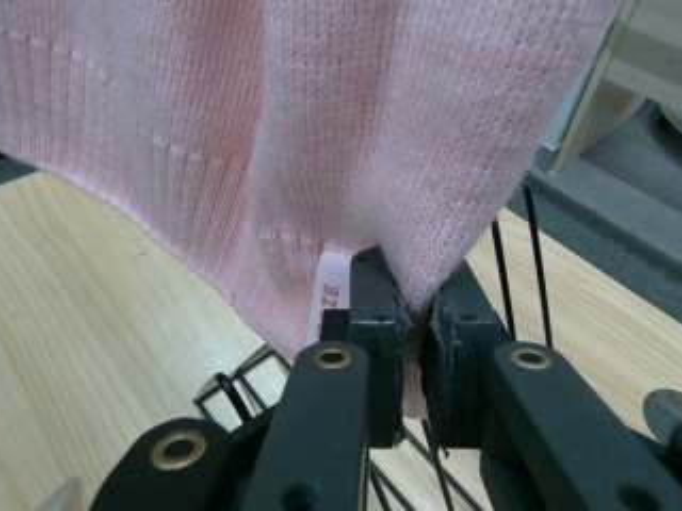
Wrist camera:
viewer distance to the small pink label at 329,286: 12.9 cm
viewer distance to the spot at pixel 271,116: 9.8 cm
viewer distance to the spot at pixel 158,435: 5.9 cm
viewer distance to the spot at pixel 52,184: 46.9 cm
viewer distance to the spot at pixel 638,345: 35.2 cm
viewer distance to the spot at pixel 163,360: 34.2 cm
